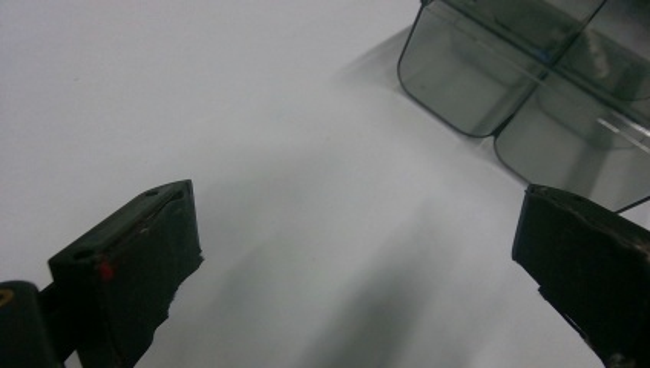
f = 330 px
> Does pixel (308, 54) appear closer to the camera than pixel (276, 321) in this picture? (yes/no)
no
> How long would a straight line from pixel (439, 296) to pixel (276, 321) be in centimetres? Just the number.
6.1
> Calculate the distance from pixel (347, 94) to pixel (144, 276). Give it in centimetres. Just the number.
13.4
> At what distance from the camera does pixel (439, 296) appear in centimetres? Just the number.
12.6
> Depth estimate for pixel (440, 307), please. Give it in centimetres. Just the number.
12.4
